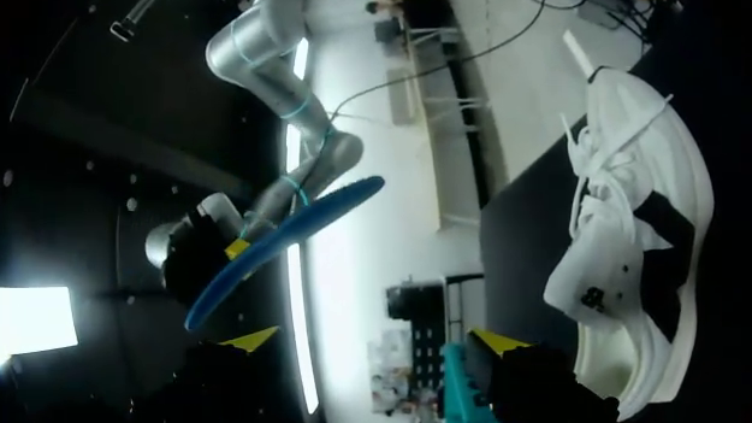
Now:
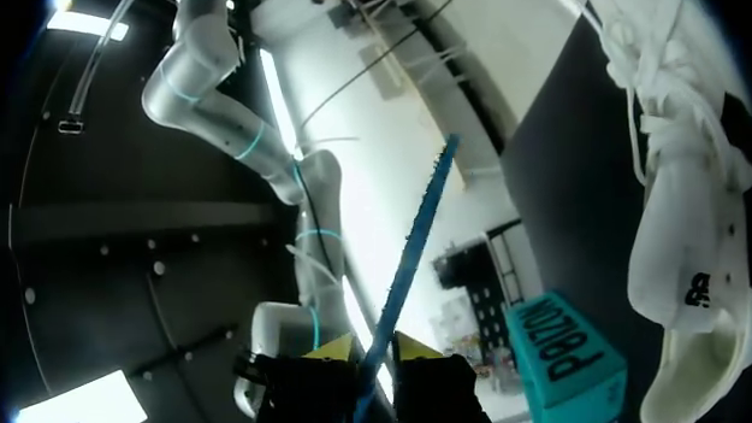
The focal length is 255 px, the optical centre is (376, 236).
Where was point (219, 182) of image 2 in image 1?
[214, 144]
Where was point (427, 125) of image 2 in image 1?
[424, 161]
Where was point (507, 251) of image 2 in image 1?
[460, 300]
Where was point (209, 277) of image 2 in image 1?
hidden
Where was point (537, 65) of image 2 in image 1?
[544, 139]
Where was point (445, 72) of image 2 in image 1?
[459, 118]
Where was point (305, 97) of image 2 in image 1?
[324, 91]
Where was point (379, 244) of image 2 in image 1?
[342, 256]
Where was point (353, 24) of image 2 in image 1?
[393, 44]
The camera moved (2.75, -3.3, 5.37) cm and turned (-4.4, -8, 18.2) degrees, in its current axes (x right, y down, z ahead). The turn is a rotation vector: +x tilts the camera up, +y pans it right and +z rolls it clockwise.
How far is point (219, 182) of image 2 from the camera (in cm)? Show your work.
In image 1: (214, 144)
Lens distortion: too large to triangulate
Estimated depth ~ 270.2 cm
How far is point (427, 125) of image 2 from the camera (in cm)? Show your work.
In image 1: (424, 161)
Lens distortion: too large to triangulate
Estimated depth ~ 290.3 cm
